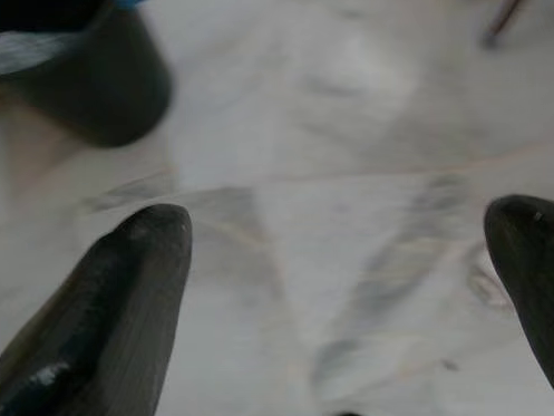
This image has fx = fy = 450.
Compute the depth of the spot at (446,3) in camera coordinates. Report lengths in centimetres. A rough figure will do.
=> 83 centimetres
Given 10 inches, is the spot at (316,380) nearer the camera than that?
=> no
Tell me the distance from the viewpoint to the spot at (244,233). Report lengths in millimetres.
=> 766 millimetres
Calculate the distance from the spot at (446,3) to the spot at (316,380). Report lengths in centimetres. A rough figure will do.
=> 71 centimetres
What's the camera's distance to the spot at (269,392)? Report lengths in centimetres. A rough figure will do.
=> 66 centimetres
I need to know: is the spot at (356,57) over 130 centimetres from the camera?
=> no
